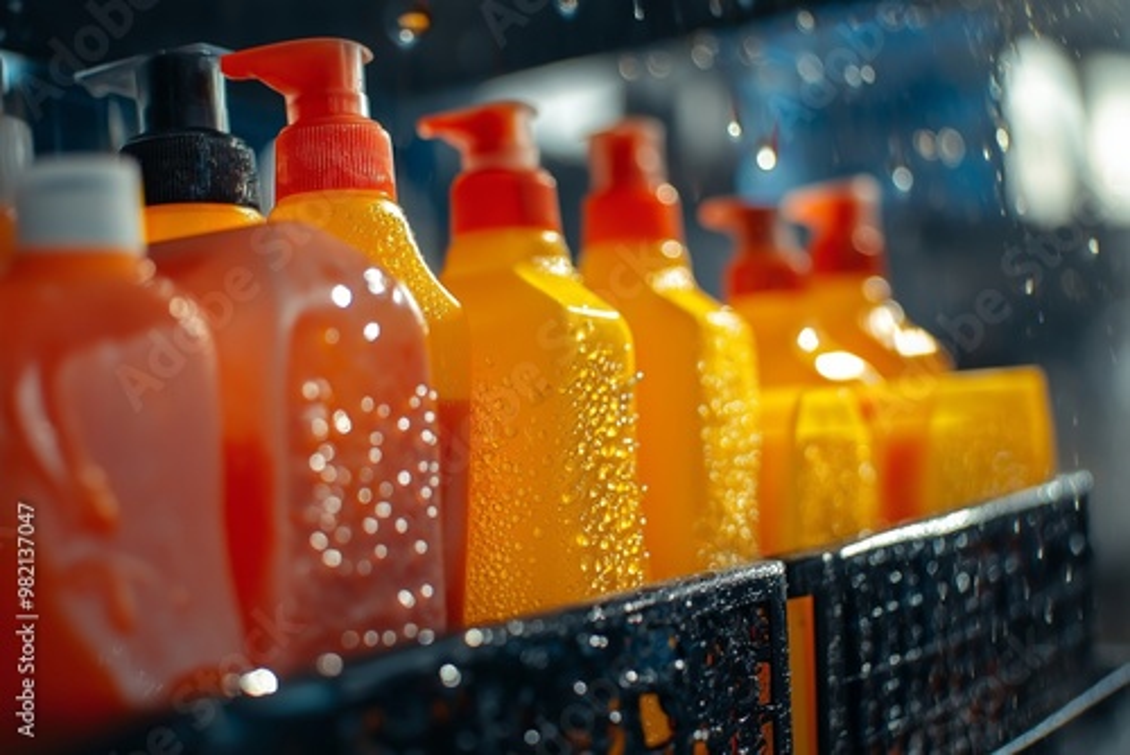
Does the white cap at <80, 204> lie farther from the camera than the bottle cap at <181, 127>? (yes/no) No
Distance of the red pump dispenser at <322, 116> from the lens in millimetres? 593
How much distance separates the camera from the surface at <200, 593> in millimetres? 483
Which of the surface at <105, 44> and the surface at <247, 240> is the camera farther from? surface at <105, 44>
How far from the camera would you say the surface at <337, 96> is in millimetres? 593
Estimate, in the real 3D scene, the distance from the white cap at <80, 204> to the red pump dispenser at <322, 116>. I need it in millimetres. 130
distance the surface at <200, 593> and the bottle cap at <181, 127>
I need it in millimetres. 158
